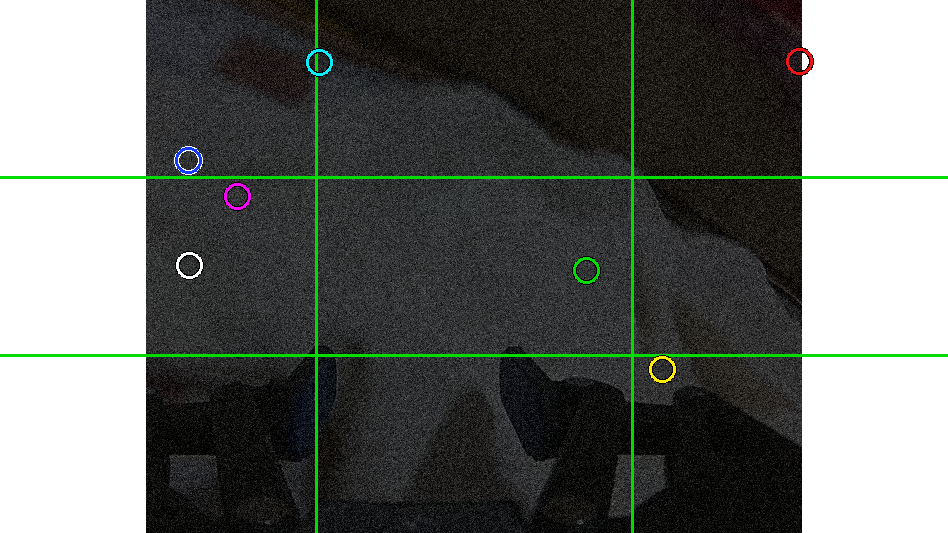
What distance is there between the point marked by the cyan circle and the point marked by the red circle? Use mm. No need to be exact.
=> 431
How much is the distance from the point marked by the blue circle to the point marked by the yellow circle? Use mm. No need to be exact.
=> 320
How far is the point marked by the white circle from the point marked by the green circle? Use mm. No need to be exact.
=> 260
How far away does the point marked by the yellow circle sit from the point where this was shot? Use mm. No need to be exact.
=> 338
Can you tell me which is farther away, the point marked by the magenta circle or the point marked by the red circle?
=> point marked by the red circle
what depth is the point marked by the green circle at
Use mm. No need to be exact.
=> 368
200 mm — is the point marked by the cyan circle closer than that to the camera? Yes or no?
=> no
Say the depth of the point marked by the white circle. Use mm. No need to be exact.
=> 202
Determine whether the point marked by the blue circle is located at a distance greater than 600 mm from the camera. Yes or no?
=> no
